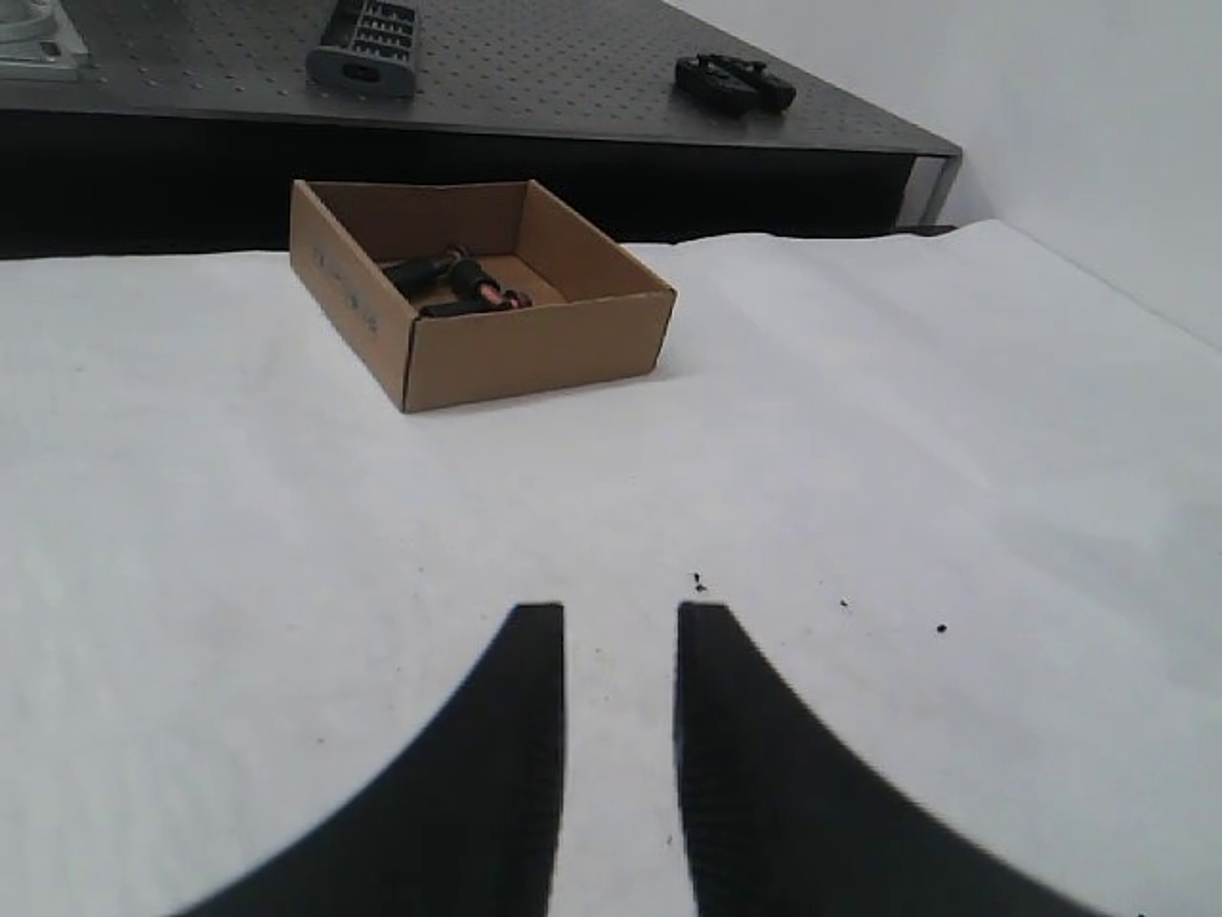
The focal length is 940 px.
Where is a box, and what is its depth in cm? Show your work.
Location: (537, 344)
Endpoints: (311, 295), (676, 298)
Size in pixels = √((676 - 311)² + (298 - 295)²) = 365 px
True size ≈ 18.7 cm
Distance from the camera = focal length × true size / size in pixels = 940 × 18.7 / 365 = 48.2 cm
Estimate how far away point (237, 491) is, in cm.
35.7
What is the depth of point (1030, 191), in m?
0.846
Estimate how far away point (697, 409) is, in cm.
48.4
